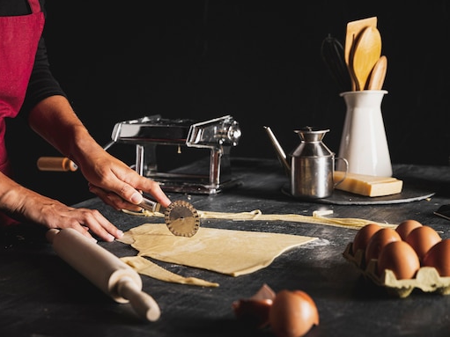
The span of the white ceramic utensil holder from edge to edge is 0.10 m.
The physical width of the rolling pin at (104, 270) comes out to 0.06 m.
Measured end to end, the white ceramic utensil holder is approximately 0.19 m.
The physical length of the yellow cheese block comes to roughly 0.15 m.
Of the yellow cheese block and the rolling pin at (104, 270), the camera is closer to the rolling pin.
